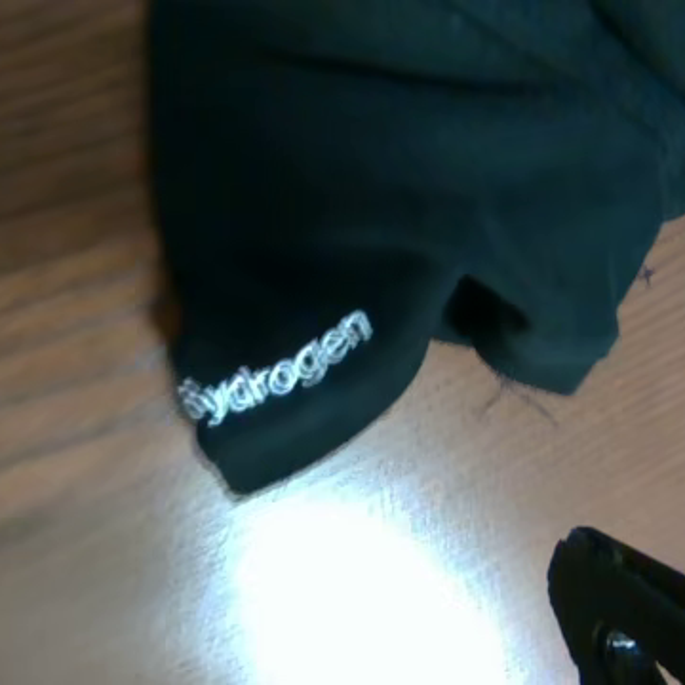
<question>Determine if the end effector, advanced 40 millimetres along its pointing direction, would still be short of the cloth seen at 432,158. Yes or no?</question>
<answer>yes</answer>
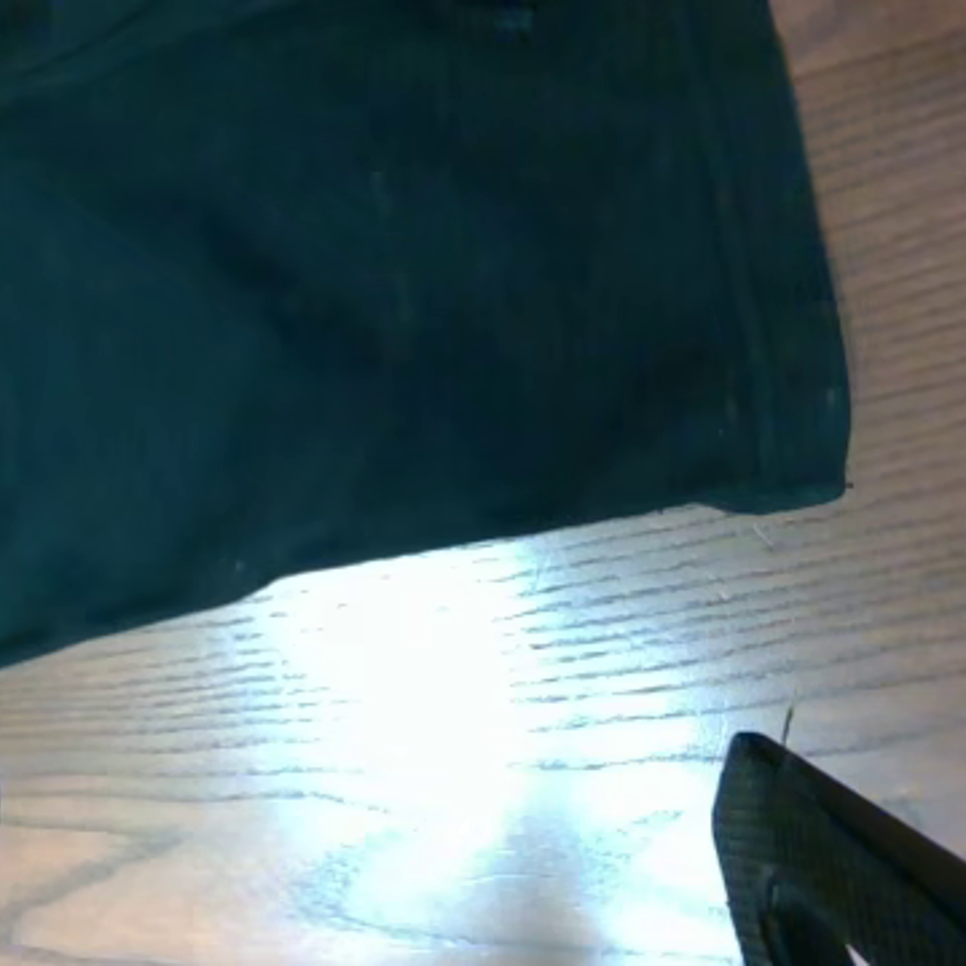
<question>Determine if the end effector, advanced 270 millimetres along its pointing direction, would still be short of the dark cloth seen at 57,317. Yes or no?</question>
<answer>no</answer>
